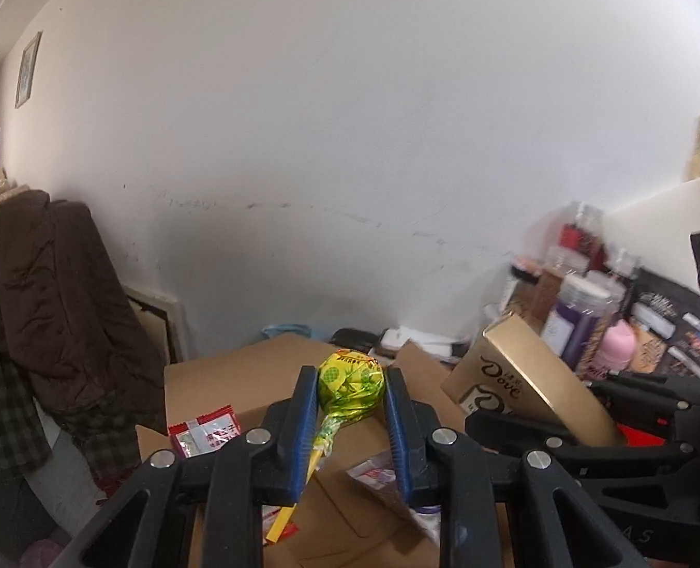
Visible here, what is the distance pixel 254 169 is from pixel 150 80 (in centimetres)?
40.3

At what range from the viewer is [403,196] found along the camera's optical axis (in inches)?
18.96

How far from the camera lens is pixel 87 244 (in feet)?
1.699

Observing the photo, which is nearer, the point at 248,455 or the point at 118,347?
the point at 248,455

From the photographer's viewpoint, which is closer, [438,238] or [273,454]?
[273,454]

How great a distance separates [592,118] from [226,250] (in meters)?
0.719

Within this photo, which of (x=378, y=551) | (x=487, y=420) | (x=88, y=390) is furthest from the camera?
(x=88, y=390)

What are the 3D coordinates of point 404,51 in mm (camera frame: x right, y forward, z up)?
(85, 390, 360)

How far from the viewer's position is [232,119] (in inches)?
20.16

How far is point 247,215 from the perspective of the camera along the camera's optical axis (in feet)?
1.898

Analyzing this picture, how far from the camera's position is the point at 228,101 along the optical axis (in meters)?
0.500

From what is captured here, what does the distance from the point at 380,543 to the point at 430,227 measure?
0.435m

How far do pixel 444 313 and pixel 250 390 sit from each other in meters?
0.361

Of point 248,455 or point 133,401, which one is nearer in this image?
point 248,455

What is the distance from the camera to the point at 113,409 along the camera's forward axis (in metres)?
0.518

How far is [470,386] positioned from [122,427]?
0.720m

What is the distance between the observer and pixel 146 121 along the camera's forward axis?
566 mm

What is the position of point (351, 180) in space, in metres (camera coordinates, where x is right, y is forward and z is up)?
(0.002, 0.497, 0.168)

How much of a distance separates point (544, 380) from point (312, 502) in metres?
0.247

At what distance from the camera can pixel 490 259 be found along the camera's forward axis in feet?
1.554

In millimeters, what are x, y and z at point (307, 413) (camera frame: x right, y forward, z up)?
(-13, 91, -39)

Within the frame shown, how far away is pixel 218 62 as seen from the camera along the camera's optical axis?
0.473 metres

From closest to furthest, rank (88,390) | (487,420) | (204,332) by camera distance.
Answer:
(487,420), (88,390), (204,332)
